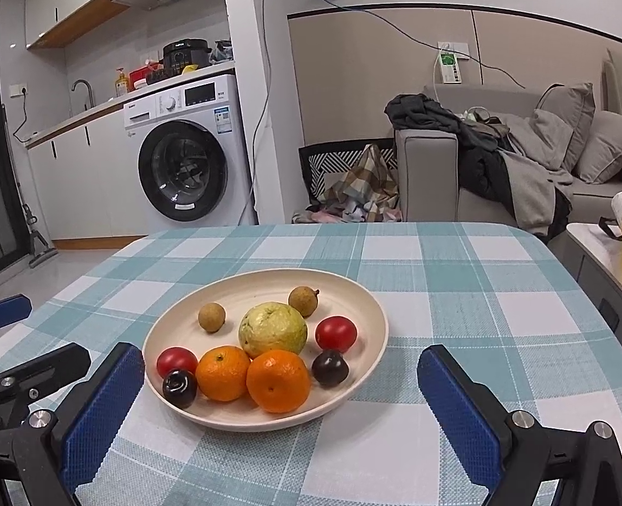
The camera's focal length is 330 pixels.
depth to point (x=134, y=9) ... 2.0 m
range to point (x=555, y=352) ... 0.2 m
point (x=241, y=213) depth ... 2.0 m
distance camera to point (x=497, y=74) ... 2.1 m
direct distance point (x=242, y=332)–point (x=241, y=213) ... 1.8 m
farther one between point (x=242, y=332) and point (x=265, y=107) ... Point (x=265, y=107)
